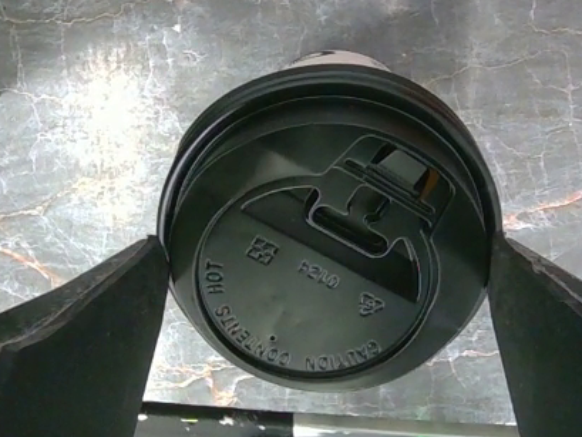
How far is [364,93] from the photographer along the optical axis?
138 millimetres

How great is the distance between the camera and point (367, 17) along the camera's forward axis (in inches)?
9.41

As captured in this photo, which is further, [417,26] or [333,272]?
[417,26]

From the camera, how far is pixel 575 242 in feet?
0.904

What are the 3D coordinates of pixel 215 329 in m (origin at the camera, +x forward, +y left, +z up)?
(0.160, 0.019, -0.028)

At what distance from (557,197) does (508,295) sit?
156 mm

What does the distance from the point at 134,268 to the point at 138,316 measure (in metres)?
0.011

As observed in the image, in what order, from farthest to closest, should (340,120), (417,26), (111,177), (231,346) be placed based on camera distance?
(111,177), (417,26), (231,346), (340,120)

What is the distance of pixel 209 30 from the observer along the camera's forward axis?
246 mm

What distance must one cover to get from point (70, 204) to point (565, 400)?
23.8 cm

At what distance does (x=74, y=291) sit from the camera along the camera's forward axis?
0.370ft

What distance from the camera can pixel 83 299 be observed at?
0.350ft

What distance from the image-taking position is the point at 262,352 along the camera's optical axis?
0.162m

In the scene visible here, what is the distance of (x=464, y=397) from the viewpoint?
1.045 ft

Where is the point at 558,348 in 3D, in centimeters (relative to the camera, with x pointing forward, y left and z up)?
(10.3, -4.5, -2.2)

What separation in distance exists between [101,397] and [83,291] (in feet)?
0.063

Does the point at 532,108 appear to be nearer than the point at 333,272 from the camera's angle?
No

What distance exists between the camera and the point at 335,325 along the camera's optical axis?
15.6cm

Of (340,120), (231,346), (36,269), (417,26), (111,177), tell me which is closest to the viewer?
(340,120)

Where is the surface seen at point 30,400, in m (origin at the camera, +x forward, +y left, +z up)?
(0.087, 0.035, -0.025)

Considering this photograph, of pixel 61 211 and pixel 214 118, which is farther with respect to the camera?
pixel 61 211

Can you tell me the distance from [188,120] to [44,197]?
0.078m

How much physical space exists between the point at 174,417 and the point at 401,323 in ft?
0.716
